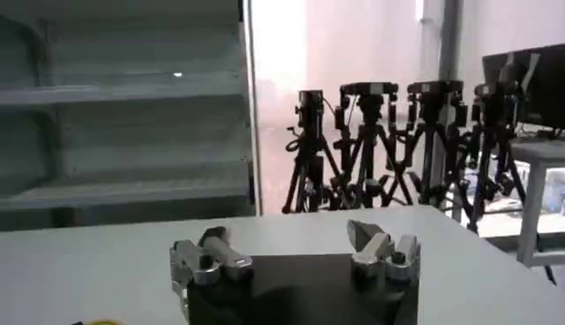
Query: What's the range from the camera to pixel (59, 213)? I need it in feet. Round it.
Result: 4 ft
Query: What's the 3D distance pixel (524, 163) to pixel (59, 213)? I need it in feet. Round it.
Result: 7 ft
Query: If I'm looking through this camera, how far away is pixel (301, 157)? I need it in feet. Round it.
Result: 4 ft
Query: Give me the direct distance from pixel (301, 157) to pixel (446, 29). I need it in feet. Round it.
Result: 4 ft
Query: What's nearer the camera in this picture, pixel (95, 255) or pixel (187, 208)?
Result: Pixel (95, 255)
